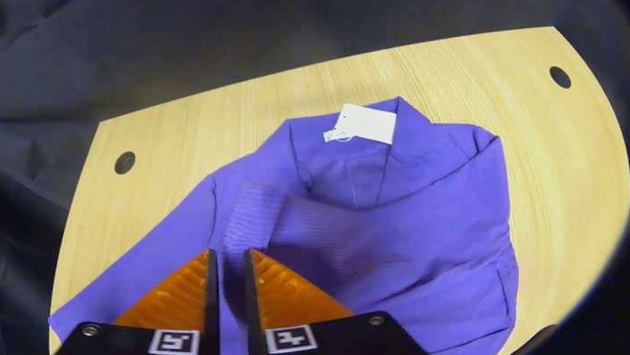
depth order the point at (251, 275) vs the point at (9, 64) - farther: The point at (9, 64).
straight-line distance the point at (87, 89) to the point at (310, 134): 40.5 centimeters.
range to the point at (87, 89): 36.1 centimeters.
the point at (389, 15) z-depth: 34.2 centimeters.
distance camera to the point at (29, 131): 42.5 centimeters.
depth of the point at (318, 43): 39.1 centimeters.
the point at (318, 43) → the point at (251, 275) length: 38.9 centimeters.
